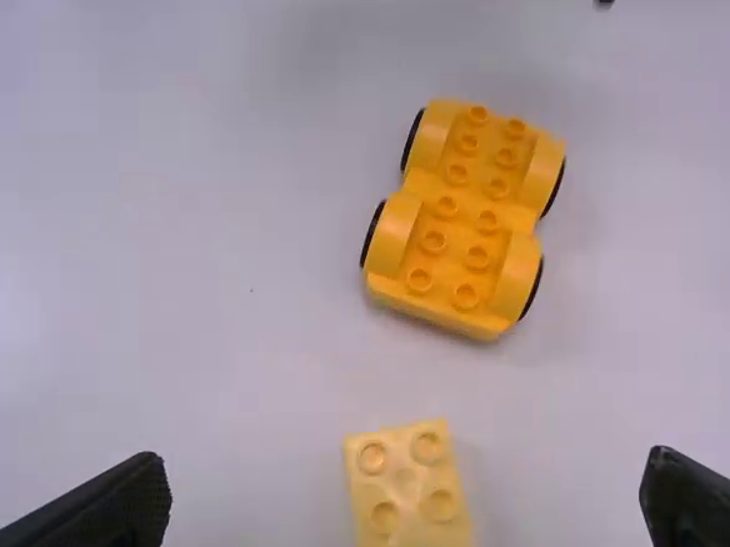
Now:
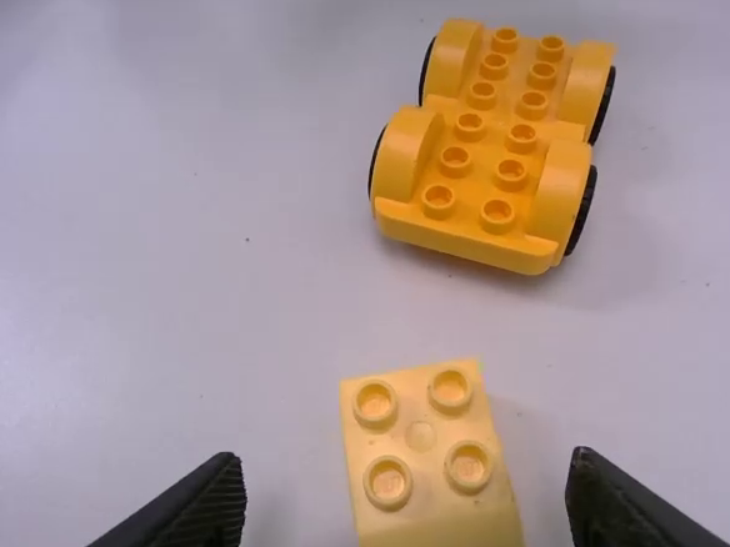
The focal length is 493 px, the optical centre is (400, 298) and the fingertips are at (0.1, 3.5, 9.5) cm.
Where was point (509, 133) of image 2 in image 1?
[478, 217]
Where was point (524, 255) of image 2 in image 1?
[484, 328]
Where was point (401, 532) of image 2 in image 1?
out of view
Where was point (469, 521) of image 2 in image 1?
[440, 545]
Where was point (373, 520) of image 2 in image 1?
[372, 544]
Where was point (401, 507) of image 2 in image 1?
[393, 535]
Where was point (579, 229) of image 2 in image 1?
[528, 305]
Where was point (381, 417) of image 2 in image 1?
[378, 468]
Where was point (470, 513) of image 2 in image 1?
[441, 540]
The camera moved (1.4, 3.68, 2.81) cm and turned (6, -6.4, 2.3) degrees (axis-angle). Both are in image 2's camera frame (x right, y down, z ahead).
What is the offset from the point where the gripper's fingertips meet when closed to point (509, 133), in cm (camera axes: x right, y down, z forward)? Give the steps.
Match in image 1: (478, 217)
Lens distortion: small
Without the rotation = (478, 217) rotated by (-6, 6.4, -2.3) degrees = (532, 264)
Shift in y = 264 - 133 = 131 px
Pixels from centre = 264 - 298 = -34 px
Depth = (focal length · move down - pixels from centre · move ahead) / shift = (493 · 3.68 - (-34) · 2.81) / 131 = (1814.24 - (-95.54)) / 131 = 1909.78 / 131 = 14.6 cm
Right of the camera = (x - centre x) · depth / focal length = (509 - 400) · 14.6 / 493 = 3.2 cm
Down from the camera = (y - centre y) · depth / focal length = (133 - 298) · 14.6 / 493 = -4.9 cm
Offset = (right, down, depth) - fingertips = (3.2, -4.9, 14.6) - (0.1, 3.5, 9.5) = (3.1, -8.4, 5.1) cm
Between the fingers? no
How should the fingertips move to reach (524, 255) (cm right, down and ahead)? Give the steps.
Match in image 1: (484, 328)
Lens distortion: small
Without the rotation = (484, 328) rotated by (-6, 6.4, -2.3) degrees = (546, 377)
Shift in y = 377 - 255 = 122 px
Pixels from centre = 377 - 298 = 79 px
Depth = (focal length · move down - pixels from centre · move ahead) / shift = (493 · 3.68 - 79 · 2.81) / 122 = (1814.24 - 221.99) / 122 = 1592.25 / 122 = 13.1 cm
Right of the camera = (x - centre x) · depth / focal length = (524 - 400) · 13.1 / 493 = 3.3 cm
Down from the camera = (y - centre y) · depth / focal length = (255 - 298) · 13.1 / 493 = -1.1 cm
Offset = (right, down, depth) - fingertips = (3.3, -1.1, 13.1) - (0.1, 3.5, 9.5) = (3.2, -4.6, 3.6) cm
Between the fingers? no
